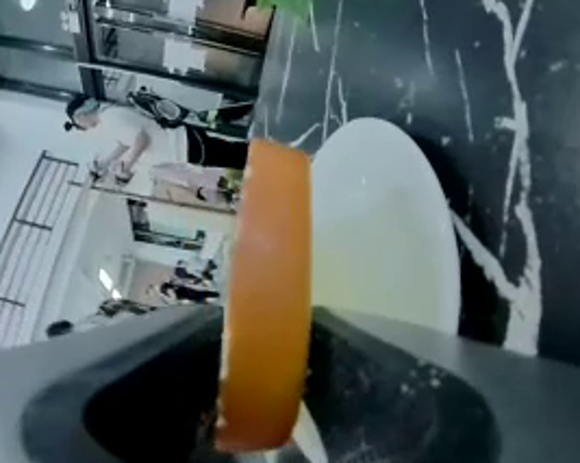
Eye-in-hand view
> Distance from camera to the plate at (x=385, y=227) minus distance to the bread at (x=263, y=292): what is it in m?
around 0.04 m
> How far off is the plate at (x=385, y=227) from the bread at (x=263, y=292) in m?
around 0.06 m
> how far is the point at (x=474, y=124) from the point at (x=7, y=296) in real life
I need it in m.
around 5.52 m
> The point at (x=66, y=59) — depth in m?
around 3.40 m
> Tell me how far into the scene the point at (x=474, y=124) sits, measured from the camera. I need it in m.
around 0.09 m
> i need the depth for the point at (x=216, y=98)
I need it in m.
around 3.96 m
> am i right that the point at (x=492, y=68) is further from camera than the point at (x=27, y=292)
Return a boolean.
false
